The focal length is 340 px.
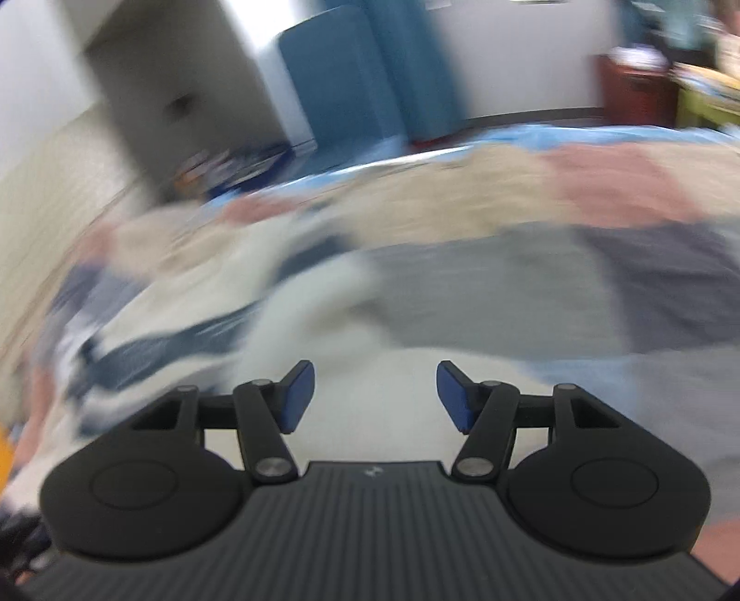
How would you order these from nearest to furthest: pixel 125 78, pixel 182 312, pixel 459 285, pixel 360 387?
pixel 360 387, pixel 459 285, pixel 182 312, pixel 125 78

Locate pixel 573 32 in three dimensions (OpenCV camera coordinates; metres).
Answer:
(1.077, -1.390, 1.245)

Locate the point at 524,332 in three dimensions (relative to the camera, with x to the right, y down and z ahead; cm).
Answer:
(12.1, 3.6, 26.1)

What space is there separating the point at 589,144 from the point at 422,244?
297mm

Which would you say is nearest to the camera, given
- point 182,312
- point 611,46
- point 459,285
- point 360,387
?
point 360,387

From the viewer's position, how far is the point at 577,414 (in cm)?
7.6

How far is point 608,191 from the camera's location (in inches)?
12.36

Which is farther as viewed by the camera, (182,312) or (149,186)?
(149,186)

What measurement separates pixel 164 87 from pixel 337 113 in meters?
0.77

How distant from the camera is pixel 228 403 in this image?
3.26 inches

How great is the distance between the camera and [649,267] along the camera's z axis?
0.24m

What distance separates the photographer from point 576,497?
0.142 feet

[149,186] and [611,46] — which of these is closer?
[149,186]

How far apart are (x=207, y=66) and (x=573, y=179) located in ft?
4.39

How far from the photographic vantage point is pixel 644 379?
0.19 m

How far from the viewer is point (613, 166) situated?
1.114ft

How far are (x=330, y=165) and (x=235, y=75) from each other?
0.56 m

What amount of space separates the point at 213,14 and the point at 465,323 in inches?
53.49

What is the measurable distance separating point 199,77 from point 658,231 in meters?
1.50

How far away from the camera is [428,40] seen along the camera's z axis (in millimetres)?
1433

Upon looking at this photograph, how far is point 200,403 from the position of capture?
0.08m

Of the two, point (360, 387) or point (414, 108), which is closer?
point (360, 387)

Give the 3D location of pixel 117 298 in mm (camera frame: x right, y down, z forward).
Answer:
(-562, 24, 594)
